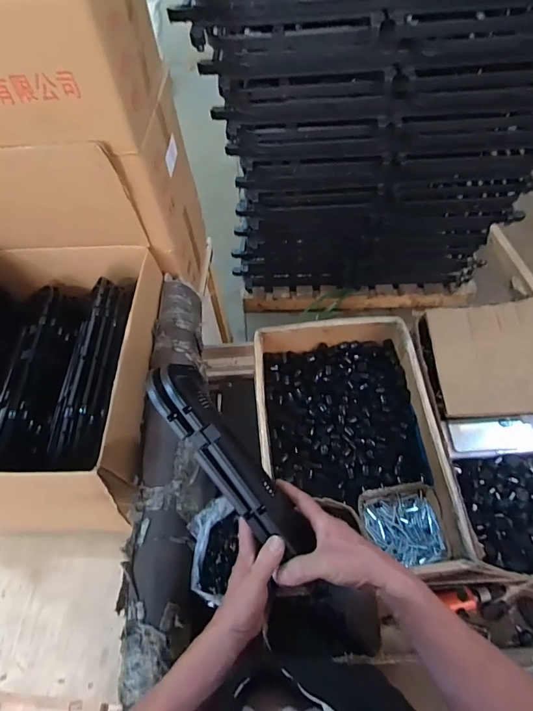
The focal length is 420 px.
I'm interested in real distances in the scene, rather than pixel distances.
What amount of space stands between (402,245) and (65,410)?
1605 millimetres

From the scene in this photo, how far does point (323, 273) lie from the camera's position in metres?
1.96

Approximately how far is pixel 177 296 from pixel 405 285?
130.7 centimetres

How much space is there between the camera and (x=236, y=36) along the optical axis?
1.11 metres

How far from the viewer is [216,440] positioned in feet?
1.83

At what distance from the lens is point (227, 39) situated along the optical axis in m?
1.12

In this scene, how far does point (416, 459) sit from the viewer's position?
34.93 inches

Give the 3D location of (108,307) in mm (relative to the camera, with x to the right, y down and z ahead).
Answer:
(-360, -111, 949)

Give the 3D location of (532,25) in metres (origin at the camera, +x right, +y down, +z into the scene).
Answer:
(0.727, -0.903, 1.136)

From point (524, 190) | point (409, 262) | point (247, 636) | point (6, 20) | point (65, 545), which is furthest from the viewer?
point (409, 262)

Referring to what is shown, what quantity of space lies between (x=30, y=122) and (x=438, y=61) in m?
1.12

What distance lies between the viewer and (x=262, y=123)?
1.29 meters

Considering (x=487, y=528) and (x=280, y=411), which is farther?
(x=280, y=411)

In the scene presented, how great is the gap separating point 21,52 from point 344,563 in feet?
2.86

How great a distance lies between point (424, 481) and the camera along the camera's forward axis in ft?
2.82

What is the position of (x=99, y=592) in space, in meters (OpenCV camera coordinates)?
(-0.341, 0.485, 0.849)

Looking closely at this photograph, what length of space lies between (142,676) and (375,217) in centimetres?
150.0

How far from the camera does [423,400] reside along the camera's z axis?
2.755 feet

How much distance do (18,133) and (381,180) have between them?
43.36 inches

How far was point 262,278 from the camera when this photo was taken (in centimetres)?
207.1

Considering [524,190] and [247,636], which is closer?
[247,636]

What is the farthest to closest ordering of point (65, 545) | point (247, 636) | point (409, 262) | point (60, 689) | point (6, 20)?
point (409, 262)
point (65, 545)
point (60, 689)
point (6, 20)
point (247, 636)

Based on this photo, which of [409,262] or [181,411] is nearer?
[181,411]
